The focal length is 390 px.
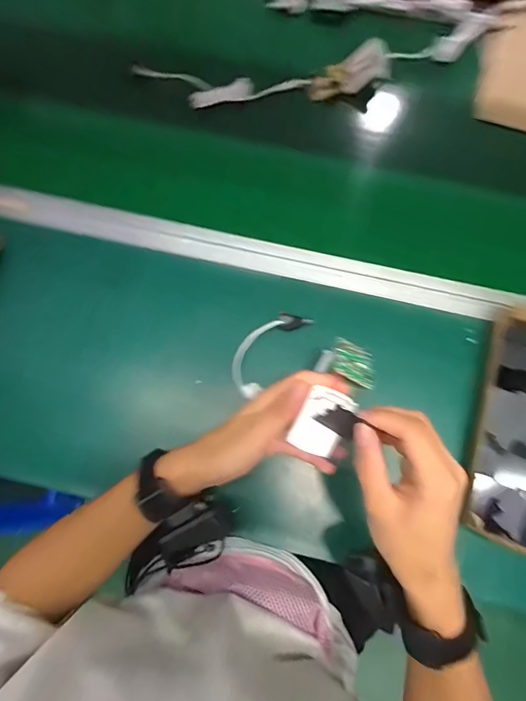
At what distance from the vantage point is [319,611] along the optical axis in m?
0.46

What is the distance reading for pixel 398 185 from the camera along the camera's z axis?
0.95 metres

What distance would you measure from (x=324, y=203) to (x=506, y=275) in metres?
0.45

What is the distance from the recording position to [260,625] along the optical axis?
1.377 ft

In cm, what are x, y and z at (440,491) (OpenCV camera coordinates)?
(11.6, 9.2, 25.3)

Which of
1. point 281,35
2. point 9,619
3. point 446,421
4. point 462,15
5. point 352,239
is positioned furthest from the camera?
point 352,239

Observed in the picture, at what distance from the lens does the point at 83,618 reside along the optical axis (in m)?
0.35

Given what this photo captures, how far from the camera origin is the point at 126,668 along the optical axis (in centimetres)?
30.3

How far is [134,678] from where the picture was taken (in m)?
0.30

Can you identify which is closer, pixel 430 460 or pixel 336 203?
pixel 430 460

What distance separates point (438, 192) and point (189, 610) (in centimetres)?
97.4

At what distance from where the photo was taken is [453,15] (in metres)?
0.56

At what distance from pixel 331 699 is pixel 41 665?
251 millimetres

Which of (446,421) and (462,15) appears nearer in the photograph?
(446,421)

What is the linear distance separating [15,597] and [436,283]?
54.4 centimetres

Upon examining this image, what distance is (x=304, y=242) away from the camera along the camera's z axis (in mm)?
1017

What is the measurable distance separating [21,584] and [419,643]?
1.059 ft

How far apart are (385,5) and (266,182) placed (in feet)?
1.32

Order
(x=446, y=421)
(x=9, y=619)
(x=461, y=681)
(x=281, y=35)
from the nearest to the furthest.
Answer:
(x=461, y=681), (x=9, y=619), (x=446, y=421), (x=281, y=35)

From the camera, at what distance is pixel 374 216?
982mm

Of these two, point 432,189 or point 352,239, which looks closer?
point 432,189

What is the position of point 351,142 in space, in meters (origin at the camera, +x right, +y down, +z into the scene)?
(0.207, -0.487, 0.907)

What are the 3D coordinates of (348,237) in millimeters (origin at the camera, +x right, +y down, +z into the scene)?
(226, -300, 1028)
